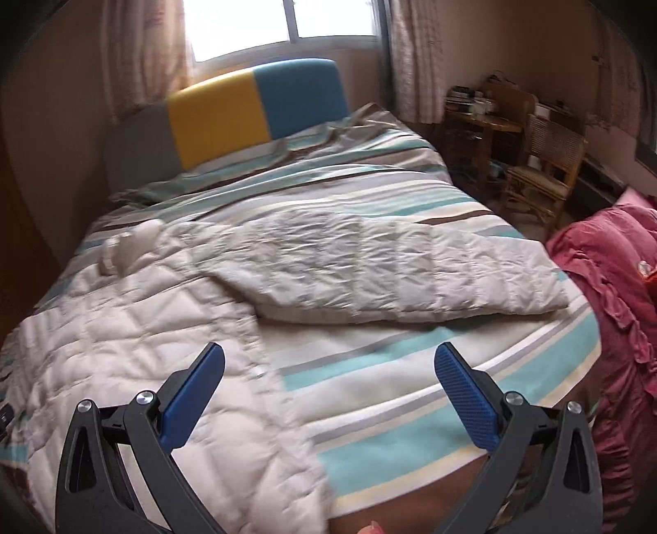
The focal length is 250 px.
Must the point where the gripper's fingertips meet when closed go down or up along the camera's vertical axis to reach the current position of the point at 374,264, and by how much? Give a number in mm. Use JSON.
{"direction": "up", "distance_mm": 47}

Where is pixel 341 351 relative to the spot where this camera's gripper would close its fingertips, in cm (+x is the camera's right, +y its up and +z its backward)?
(1.1, -4.0, -11.4)

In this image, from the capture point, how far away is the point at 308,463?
6.15 inches

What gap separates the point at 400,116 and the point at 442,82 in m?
0.33

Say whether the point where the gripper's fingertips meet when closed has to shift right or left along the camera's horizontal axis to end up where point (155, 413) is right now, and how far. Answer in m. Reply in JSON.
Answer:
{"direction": "left", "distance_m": 0.058}

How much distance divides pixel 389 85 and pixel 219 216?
1.26 m

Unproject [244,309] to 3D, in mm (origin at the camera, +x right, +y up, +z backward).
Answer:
(-93, -39, -268)

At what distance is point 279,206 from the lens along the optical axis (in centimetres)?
44.5

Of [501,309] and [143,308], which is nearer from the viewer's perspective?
[501,309]

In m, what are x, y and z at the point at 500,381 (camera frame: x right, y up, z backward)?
(0.163, -0.102, -0.185)

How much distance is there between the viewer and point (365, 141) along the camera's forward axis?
0.81m

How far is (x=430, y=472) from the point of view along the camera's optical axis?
141 millimetres

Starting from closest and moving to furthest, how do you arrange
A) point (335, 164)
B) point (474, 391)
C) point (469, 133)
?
point (474, 391)
point (335, 164)
point (469, 133)

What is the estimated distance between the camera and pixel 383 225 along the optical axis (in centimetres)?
33.0

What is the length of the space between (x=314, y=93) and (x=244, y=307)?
39.80 inches

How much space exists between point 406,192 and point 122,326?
52.0 centimetres

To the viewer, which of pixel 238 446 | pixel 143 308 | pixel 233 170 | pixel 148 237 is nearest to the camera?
pixel 238 446

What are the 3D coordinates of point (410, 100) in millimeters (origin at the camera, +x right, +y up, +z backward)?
(421, 906, -1044)

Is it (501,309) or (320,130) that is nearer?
(501,309)

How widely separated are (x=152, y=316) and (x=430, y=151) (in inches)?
33.12

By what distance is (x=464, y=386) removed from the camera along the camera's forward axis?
3.21 inches

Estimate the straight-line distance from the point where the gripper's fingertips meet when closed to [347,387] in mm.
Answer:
108

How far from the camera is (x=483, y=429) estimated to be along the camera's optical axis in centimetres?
6.1

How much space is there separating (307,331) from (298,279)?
0.06m

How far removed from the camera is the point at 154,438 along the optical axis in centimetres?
4.6

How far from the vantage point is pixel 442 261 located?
284mm

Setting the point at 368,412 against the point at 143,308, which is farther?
the point at 143,308
